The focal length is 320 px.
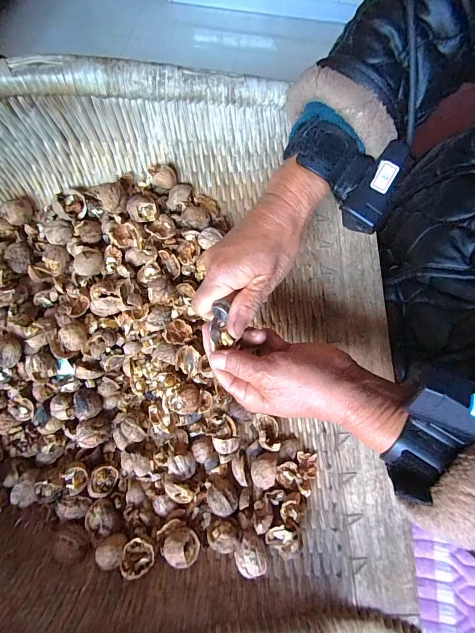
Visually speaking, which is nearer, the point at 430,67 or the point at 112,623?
the point at 430,67

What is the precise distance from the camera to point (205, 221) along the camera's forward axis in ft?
1.158

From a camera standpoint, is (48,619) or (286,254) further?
(48,619)

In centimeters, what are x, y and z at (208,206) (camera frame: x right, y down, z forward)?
(-3.4, -13.0, 36.8)

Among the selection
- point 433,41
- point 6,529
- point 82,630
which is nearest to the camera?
point 433,41

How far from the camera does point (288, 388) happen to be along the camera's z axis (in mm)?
240

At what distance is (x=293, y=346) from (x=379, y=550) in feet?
0.658

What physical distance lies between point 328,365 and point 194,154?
10.97 inches

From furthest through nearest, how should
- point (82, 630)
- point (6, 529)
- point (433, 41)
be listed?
1. point (6, 529)
2. point (82, 630)
3. point (433, 41)

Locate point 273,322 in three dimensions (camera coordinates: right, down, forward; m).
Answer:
(0.040, 0.005, 0.359)

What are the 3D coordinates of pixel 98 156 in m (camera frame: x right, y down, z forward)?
(-0.165, -0.192, 0.369)

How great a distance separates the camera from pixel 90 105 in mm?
319

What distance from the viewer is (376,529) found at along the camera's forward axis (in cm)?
30.3

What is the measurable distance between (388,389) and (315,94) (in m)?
0.231

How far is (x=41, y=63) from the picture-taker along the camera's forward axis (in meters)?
0.287

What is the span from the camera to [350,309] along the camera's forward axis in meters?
0.324

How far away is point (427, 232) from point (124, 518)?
1.370 ft

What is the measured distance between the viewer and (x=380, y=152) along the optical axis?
0.259m

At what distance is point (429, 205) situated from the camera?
0.312 metres

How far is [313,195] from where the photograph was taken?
0.254m

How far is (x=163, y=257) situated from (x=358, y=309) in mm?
215

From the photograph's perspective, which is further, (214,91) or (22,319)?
(22,319)

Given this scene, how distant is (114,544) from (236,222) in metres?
0.365
